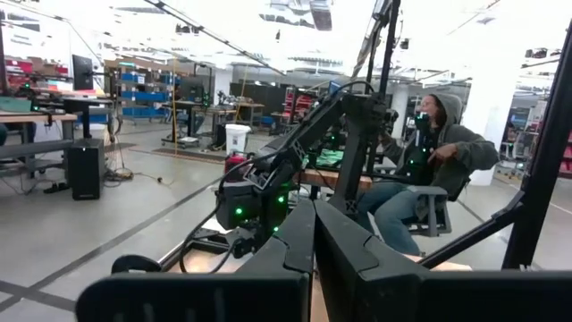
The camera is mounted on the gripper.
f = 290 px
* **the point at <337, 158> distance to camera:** 80.0 in
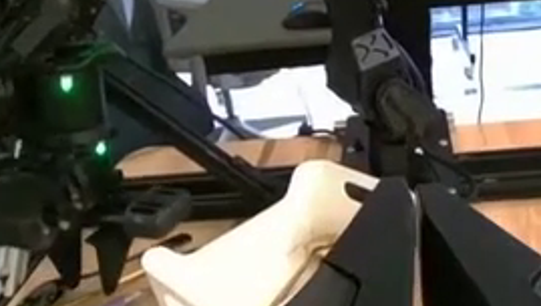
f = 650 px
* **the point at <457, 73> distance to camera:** 118.6 in
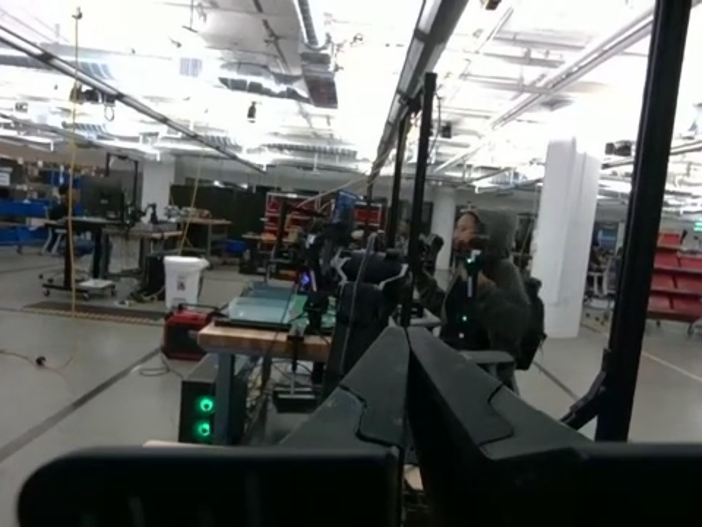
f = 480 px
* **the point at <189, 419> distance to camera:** 86.2 in
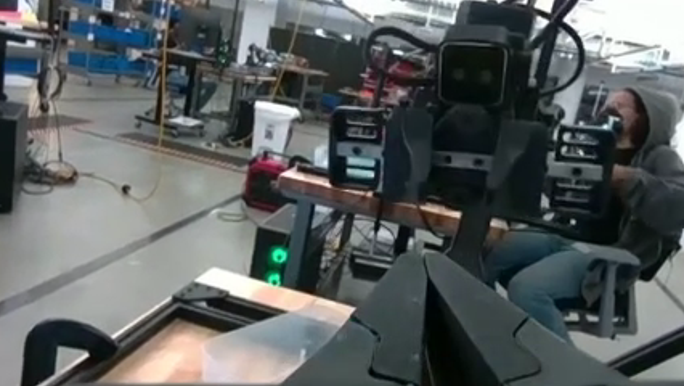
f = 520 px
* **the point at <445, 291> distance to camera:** 3.3 in
